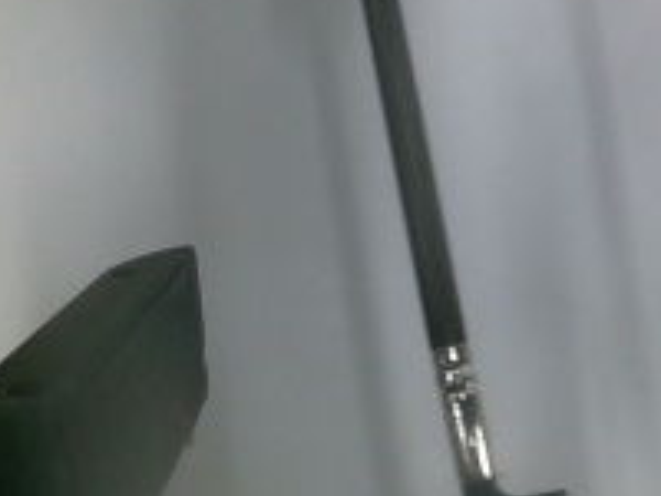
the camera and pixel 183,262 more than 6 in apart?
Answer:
No.
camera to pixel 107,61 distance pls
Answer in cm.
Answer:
20 cm.
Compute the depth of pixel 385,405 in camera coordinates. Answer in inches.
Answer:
7 in.
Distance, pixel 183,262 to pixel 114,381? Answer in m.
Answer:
0.02 m.
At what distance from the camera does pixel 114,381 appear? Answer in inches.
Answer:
3 in.
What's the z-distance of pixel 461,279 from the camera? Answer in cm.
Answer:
18 cm.
